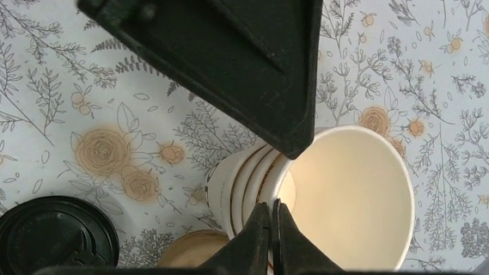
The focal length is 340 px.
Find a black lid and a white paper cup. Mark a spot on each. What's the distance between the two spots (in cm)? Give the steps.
Black lid: at (50, 231), depth ≈ 26.5 cm
White paper cup: at (241, 180), depth ≈ 17.9 cm
Difference in the image plane ≈ 16.7 cm
Depth difference = 26.5 - 17.9 = 8.6 cm
Distance = sqrt(difference in the image plane^2 + depth difference^2) = sqrt(16.7^2 + 8.6^2) = 18.8 cm
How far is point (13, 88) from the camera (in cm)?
26.0
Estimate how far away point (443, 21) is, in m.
0.37
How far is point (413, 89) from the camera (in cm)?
37.2
